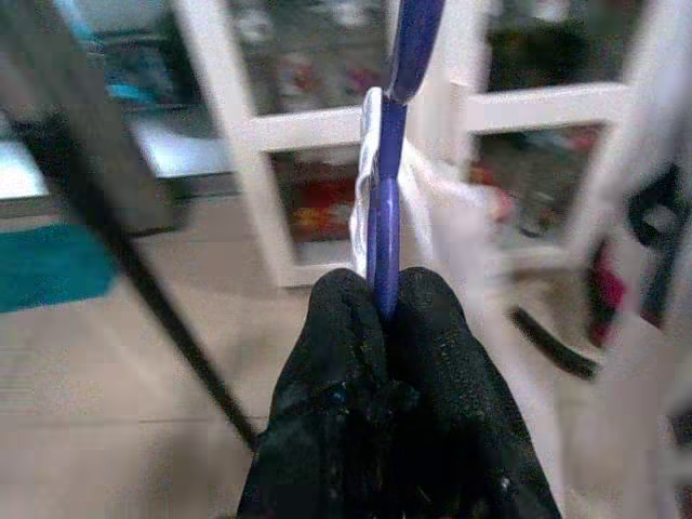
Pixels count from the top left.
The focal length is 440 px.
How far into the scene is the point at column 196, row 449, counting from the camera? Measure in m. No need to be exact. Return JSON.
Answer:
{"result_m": 0.82}
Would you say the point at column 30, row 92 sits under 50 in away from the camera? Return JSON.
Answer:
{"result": true}
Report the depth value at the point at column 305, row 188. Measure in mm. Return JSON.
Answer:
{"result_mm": 885}
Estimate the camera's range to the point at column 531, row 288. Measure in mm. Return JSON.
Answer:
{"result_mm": 979}
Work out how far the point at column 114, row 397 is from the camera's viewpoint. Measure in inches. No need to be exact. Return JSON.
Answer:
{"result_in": 35}
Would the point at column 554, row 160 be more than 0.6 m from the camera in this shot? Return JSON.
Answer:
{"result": true}
